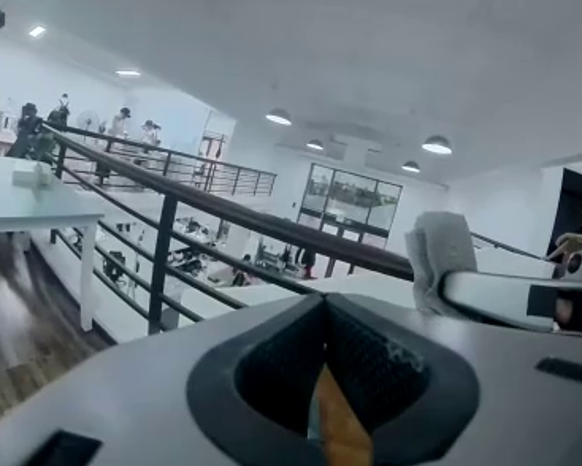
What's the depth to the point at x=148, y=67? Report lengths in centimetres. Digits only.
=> 286.8
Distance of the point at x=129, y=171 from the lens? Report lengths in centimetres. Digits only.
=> 109.9
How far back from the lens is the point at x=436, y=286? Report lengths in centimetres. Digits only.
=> 15.1
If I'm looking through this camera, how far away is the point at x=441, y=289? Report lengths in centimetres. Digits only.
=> 15.1
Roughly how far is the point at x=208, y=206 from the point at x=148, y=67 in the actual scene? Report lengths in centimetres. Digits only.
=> 356.0
